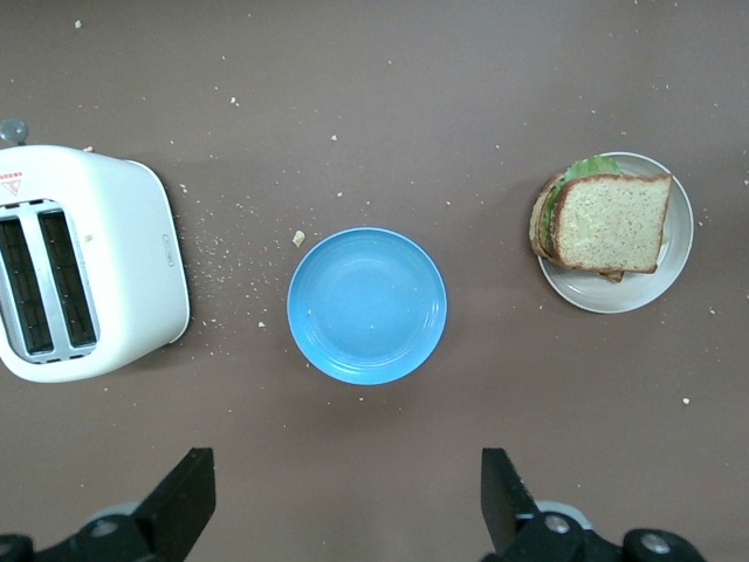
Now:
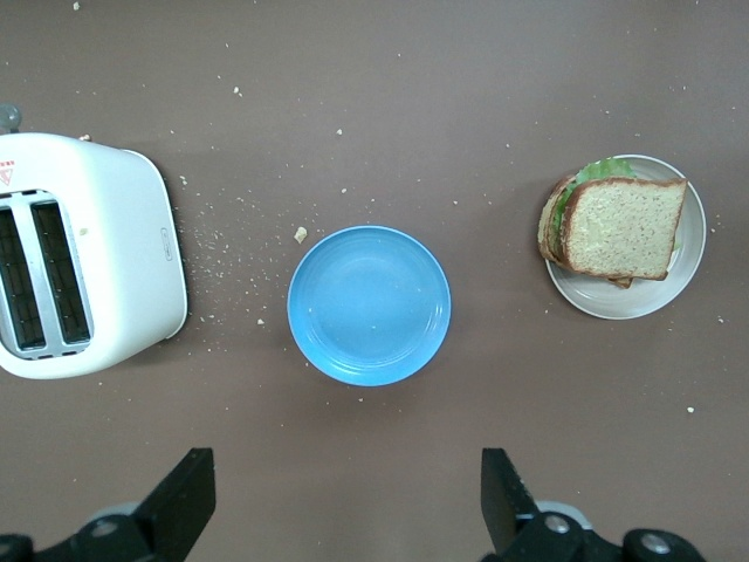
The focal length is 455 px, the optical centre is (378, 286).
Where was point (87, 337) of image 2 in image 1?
[93, 341]
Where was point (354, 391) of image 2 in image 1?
[354, 390]
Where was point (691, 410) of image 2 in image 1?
[686, 401]
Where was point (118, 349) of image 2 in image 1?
[124, 352]
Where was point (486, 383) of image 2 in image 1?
[484, 379]
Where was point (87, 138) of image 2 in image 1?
[90, 150]
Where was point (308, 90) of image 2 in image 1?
[302, 98]
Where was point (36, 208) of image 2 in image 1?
[43, 217]
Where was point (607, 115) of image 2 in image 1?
[594, 114]
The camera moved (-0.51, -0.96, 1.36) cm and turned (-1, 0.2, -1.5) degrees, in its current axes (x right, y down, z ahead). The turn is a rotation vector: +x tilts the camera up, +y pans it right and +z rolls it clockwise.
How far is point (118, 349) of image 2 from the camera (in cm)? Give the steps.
Same point in image 1: (124, 352)
Lens distortion: small
Corrected for the turn = (124, 352) rotated by (1, -0.2, 1.5) degrees = (121, 337)
Shift in y = 337 - 349 = -12 px
Pixels from centre = 337 - 286 = 51 px
Depth = (focal length × move down - pixels from centre × move ahead) / shift = (455 × (-0.96) - 51 × 1.36) / (-12) = (-436.8 - 69.36) / (-12) = -506.16 / (-12) = 42.2 cm
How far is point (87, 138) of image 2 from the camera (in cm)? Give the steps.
Same point in image 1: (90, 150)
Lens distortion: small
Corrected for the turn = (90, 150) rotated by (1, -0.2, 1.5) degrees = (90, 133)
Shift in y = 133 - 138 = -5 px, too small to triangulate
Estimated depth ≈ 53.5 cm
